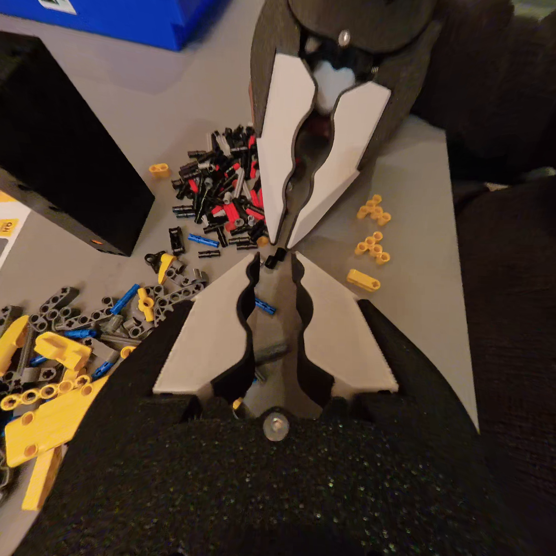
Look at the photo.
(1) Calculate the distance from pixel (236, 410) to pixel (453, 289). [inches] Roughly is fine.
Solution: 7 in
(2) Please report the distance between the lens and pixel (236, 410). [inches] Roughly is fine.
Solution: 6 in
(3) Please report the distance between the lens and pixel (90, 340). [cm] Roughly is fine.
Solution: 15 cm
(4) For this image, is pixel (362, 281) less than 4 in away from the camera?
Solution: no
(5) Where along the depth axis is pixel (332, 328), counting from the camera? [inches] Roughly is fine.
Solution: 3 in
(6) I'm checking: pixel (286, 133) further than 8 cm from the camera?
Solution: yes
